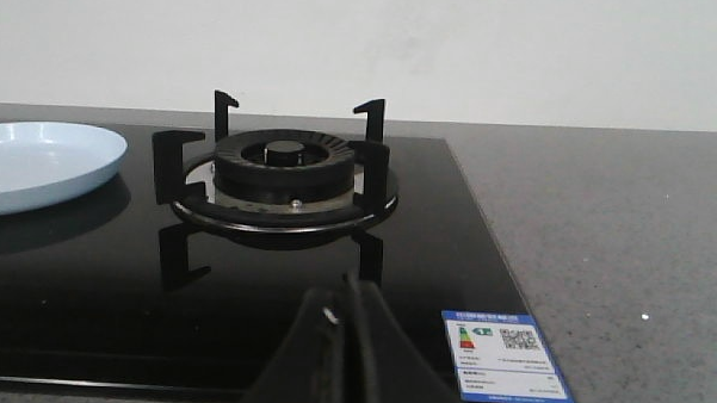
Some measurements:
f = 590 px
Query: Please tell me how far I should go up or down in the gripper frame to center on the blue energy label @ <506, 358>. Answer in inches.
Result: 4.0 inches down
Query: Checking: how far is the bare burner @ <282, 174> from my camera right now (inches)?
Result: 16.1 inches
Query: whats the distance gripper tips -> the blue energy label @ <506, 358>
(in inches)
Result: 7.0 inches
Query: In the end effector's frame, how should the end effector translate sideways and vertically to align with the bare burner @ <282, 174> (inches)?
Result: 1.6 inches left and 2.9 inches down
